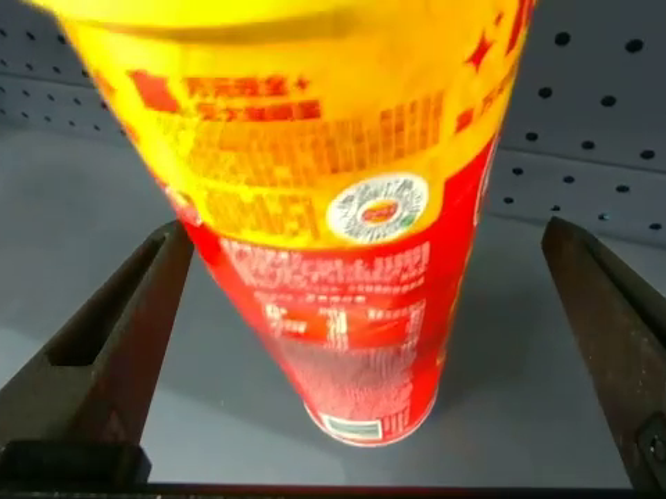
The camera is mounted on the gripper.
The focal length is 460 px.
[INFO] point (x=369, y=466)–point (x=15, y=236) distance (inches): 10.5
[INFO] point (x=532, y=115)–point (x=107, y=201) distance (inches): 10.5
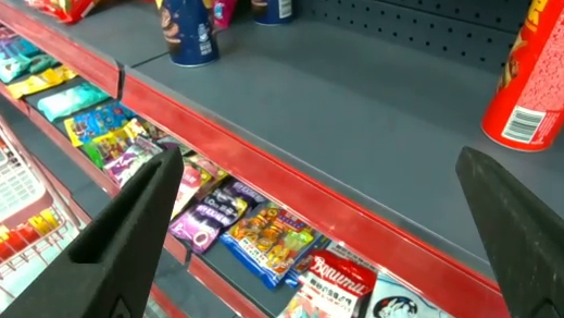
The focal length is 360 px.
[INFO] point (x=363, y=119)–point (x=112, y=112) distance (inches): 36.3
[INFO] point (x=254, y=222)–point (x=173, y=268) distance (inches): 22.1
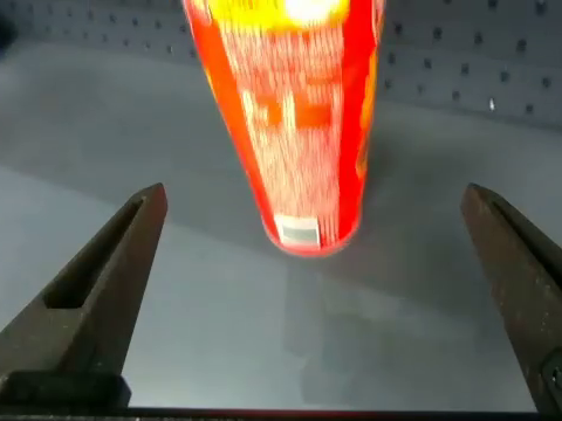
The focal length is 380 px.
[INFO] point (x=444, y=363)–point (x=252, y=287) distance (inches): 4.5
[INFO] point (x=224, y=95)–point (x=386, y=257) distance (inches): 5.9
